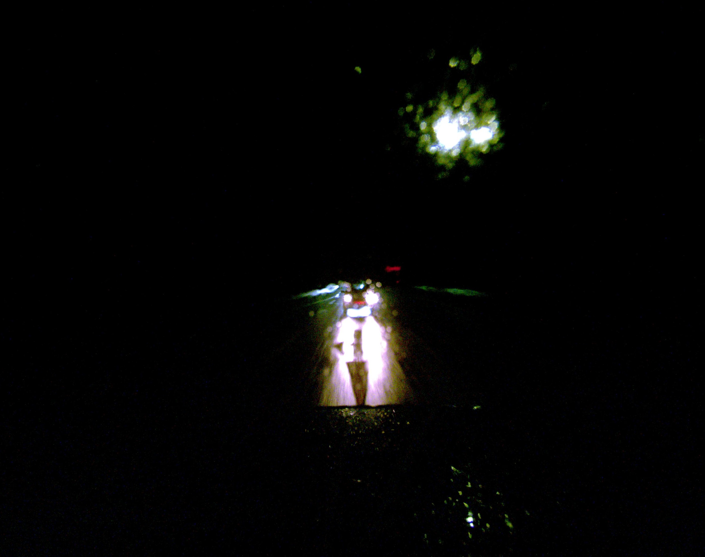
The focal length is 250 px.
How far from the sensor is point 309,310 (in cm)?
1424

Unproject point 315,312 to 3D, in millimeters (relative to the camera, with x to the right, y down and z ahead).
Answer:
(-2049, 1644, 13150)

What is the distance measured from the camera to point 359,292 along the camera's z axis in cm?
1223

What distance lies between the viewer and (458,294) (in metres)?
15.6

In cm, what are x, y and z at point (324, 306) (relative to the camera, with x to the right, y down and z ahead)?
(-187, 162, 1599)

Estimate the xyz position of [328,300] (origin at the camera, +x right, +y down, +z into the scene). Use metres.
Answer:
(-2.08, 1.56, 19.90)

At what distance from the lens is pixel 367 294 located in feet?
43.3

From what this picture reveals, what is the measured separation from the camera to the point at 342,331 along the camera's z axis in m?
8.10

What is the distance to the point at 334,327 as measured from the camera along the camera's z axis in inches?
353

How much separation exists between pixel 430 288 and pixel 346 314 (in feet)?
39.7

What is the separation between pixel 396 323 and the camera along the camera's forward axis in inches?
367

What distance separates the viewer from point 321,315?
39.9ft

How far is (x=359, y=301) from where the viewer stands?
12.8 meters

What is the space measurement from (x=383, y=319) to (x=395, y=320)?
1.85ft
